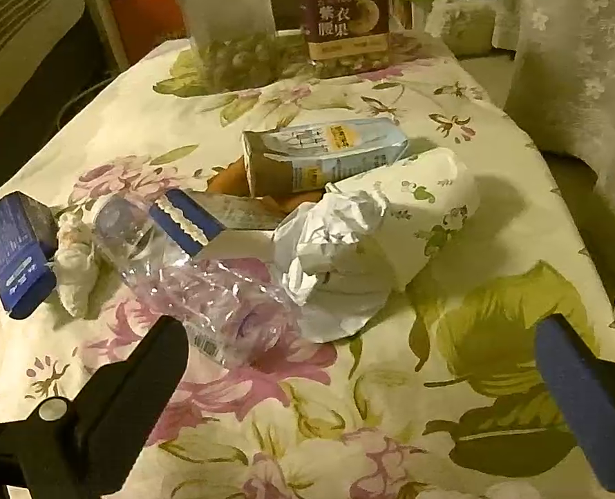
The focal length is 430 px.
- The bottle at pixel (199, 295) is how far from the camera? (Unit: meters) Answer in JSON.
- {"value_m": 0.242}
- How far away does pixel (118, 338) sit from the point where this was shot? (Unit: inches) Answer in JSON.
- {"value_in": 11.0}
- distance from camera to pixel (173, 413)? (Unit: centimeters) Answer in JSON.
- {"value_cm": 24.1}
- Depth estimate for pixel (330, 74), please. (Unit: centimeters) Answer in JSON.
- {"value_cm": 43.8}
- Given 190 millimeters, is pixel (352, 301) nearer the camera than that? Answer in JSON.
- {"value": false}
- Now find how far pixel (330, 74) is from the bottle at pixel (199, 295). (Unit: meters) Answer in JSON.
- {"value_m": 0.305}
